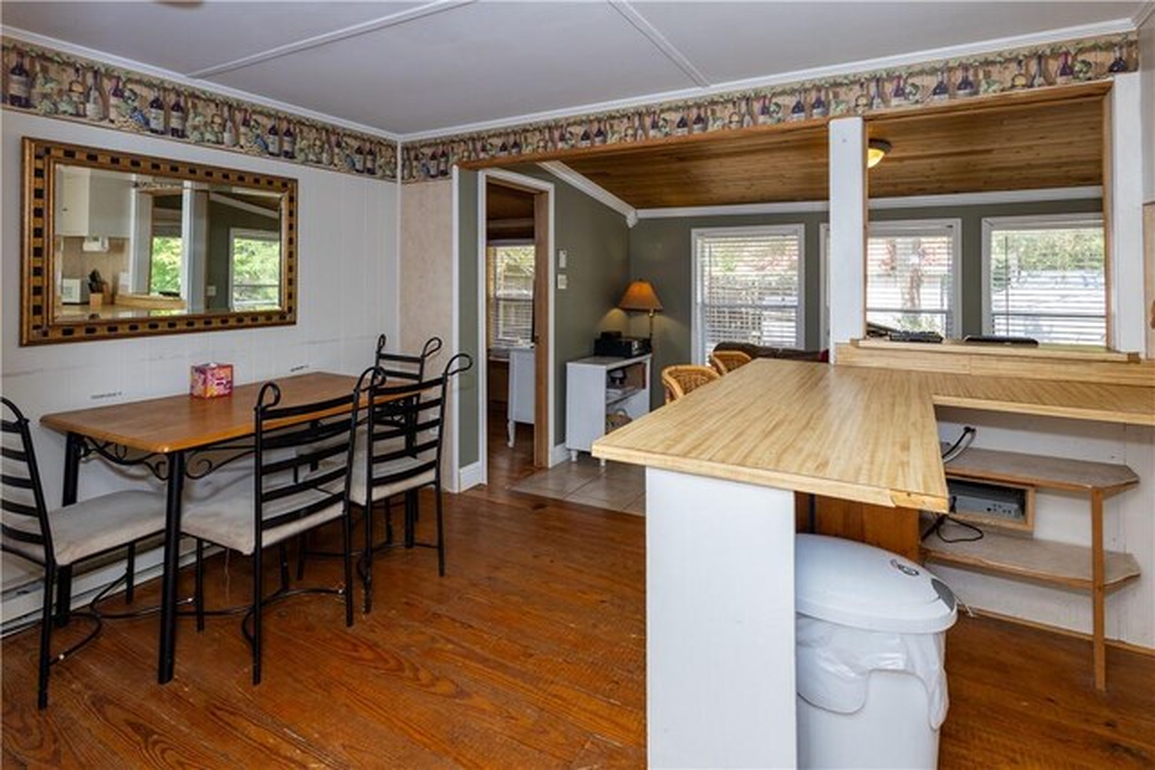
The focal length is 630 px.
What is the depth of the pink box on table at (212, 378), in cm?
282.4
